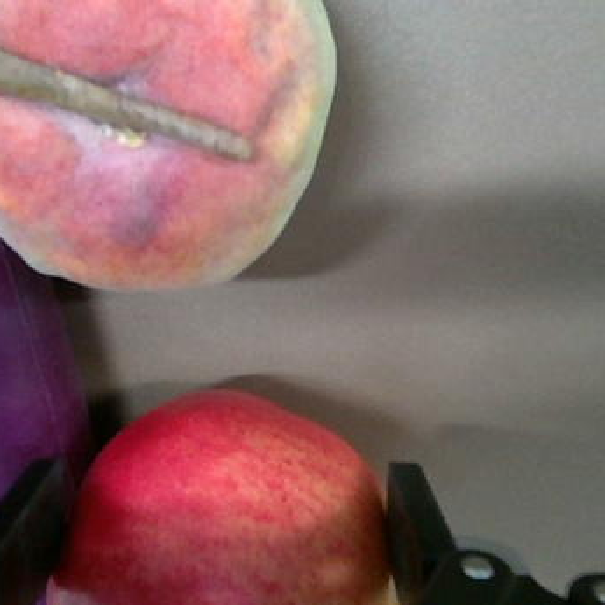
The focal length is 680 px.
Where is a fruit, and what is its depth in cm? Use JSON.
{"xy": [225, 537], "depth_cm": 12.8}
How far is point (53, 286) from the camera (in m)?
0.173
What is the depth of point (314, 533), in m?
0.131
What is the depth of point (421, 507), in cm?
13.0
